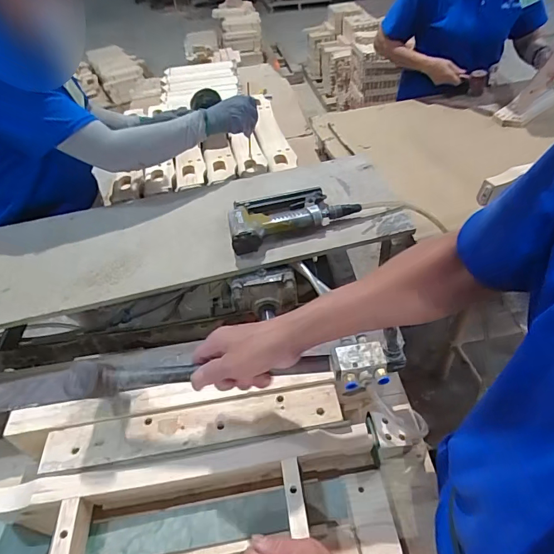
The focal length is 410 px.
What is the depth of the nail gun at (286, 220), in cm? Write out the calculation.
Edges: (230, 238), (361, 204)
Physical span ≈ 25.6 cm
Span in pixels = √((361 - 230)² + (238 - 204)²) = 135 px
Distance from the camera = focal length · physical span / span in pixels = 410 · 25.6 / 135 = 77.7 cm
